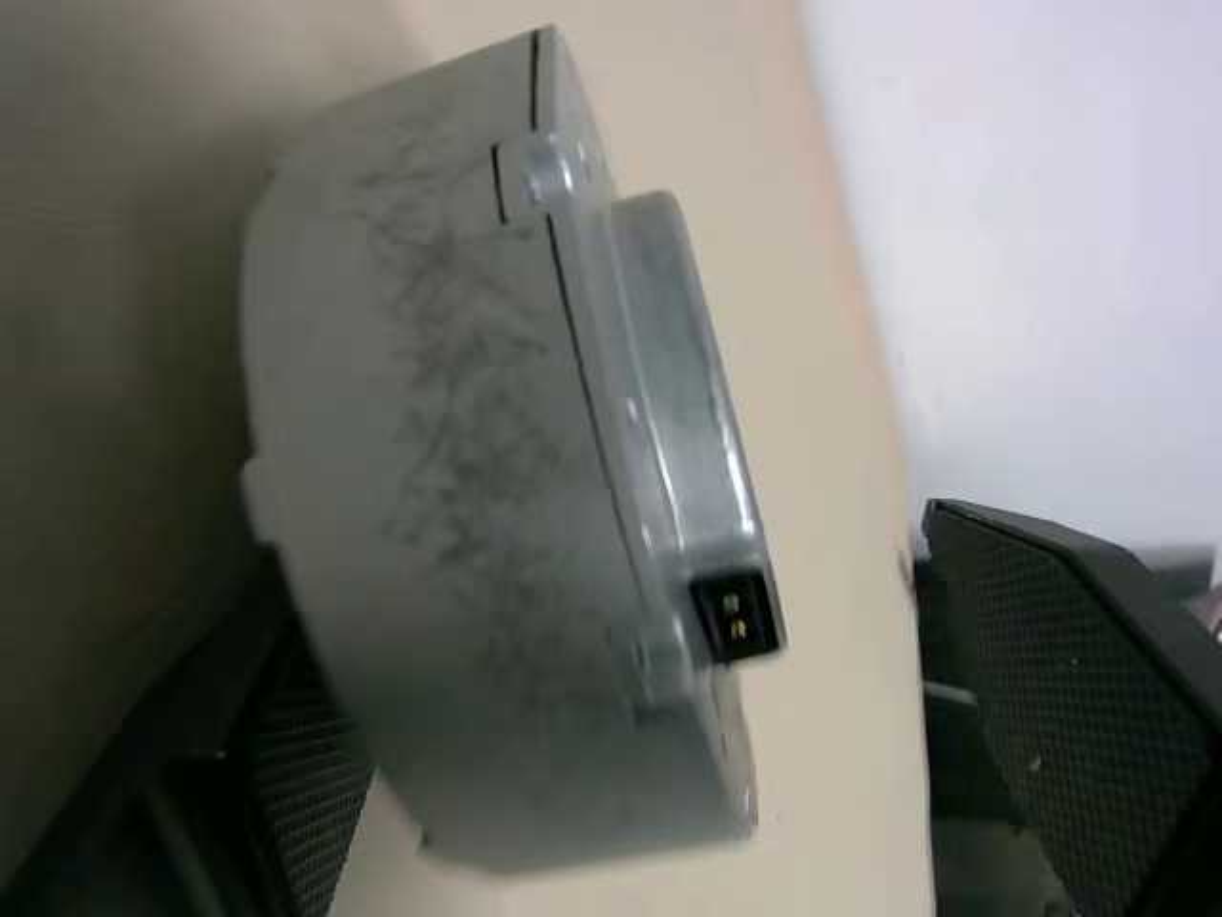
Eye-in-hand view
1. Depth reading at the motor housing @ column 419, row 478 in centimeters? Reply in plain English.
Looks like 5.9 centimeters.
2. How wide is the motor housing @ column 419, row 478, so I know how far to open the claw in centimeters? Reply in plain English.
About 4.1 centimeters, judging by the image.
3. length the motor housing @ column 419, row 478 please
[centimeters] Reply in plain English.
Estimated 8.0 centimeters.
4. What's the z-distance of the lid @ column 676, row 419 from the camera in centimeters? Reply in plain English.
Its depth is about 6.4 centimeters.
